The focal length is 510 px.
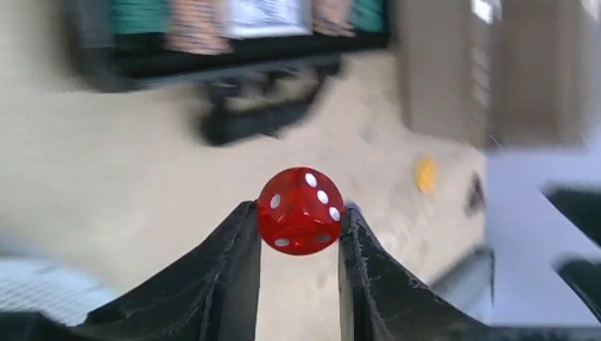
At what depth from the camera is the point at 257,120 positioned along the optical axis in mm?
417

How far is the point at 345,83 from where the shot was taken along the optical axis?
1.751 feet

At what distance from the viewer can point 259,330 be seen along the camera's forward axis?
1.600ft

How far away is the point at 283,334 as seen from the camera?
515 millimetres

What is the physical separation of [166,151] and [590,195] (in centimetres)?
33.0

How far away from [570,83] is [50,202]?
47.2 cm

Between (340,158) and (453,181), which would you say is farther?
(453,181)

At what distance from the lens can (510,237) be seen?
0.89 meters

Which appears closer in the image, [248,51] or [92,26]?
[92,26]

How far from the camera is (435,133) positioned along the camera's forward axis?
609 millimetres

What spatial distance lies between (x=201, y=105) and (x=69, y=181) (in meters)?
0.11

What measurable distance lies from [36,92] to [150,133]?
82 mm

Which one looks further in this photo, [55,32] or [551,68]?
[551,68]

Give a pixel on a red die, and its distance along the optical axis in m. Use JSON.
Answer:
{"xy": [299, 209], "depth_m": 0.129}

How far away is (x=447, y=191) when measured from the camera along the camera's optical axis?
762 mm

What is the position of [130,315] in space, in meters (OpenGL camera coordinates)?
(-0.024, -0.020, -0.075)

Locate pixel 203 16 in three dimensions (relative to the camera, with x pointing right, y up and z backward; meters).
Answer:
(-0.064, 0.102, -0.334)

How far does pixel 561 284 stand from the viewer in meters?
0.85
